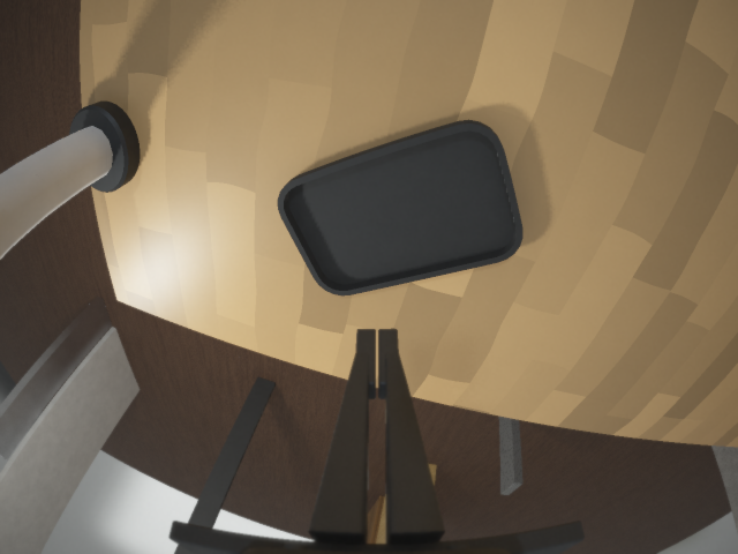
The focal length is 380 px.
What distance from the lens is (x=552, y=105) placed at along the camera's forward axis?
21.9 cm

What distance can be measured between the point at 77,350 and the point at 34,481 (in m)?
0.785

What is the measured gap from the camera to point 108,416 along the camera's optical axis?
190.9 cm

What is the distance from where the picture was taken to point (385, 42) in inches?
8.58

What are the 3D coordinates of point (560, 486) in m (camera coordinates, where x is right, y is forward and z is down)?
(1.258, 2.010, 1.371)

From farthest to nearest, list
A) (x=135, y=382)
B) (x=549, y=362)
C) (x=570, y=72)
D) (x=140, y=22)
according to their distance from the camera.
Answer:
(x=135, y=382), (x=549, y=362), (x=140, y=22), (x=570, y=72)

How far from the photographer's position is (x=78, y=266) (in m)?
1.660

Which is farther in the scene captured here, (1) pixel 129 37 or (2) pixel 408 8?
(1) pixel 129 37

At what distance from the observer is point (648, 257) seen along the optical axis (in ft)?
0.862

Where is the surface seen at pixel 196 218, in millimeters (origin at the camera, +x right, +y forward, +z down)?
(-161, 328, -54)

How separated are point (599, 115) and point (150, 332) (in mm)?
2145

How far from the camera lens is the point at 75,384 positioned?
156.6cm

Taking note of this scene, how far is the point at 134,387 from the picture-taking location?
7.165 ft

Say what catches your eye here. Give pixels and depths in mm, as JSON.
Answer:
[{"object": "tray", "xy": [405, 210], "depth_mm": 284}]

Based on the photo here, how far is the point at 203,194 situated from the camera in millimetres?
312

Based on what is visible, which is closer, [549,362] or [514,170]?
[514,170]

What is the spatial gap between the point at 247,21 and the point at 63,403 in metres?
2.148

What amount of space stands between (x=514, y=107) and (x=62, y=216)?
2084 millimetres
